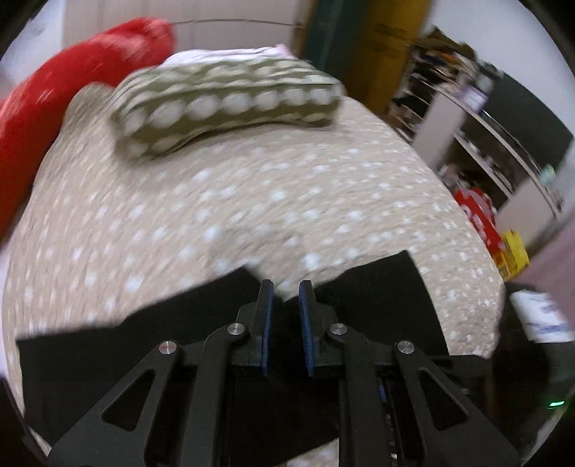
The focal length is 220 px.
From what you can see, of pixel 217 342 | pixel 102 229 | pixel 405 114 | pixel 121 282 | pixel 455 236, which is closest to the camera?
pixel 217 342

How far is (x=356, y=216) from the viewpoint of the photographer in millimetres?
267

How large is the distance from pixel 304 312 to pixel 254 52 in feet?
3.952

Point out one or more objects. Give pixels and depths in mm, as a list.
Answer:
- dotted bed (252, 201): 251 mm

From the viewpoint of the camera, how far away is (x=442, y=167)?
1326 millimetres

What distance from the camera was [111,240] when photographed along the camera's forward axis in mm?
189

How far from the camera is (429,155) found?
1.352m

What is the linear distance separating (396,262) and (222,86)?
12.36 inches

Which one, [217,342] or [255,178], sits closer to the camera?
[217,342]

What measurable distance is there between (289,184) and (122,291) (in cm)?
22.8

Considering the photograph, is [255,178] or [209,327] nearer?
[209,327]

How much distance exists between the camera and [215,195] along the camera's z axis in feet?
0.812

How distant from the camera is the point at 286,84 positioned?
0.976 ft

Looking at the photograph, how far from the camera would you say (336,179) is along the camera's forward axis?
303 millimetres

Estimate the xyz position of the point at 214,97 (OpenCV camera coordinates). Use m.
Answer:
(-0.096, -0.189, 0.251)

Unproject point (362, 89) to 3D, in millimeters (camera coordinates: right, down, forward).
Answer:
(1036, -1954, 2375)

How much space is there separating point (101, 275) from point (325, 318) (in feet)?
0.704

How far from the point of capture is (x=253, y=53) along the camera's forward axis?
81.2 cm
